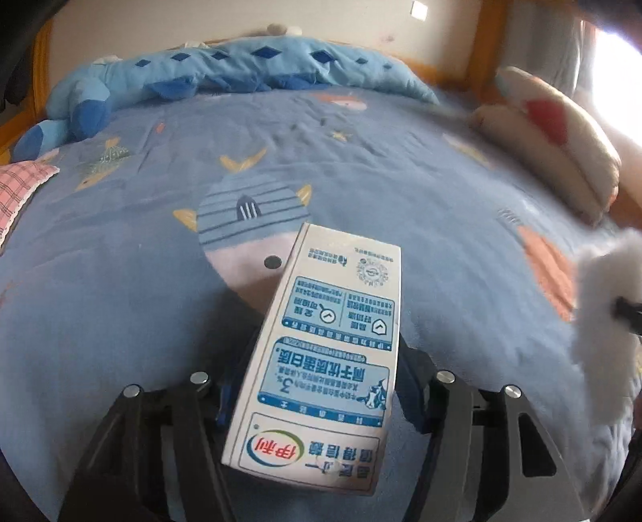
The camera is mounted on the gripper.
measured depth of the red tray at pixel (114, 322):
red tray not found
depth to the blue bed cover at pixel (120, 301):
116 mm
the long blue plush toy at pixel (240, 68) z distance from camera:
489 mm
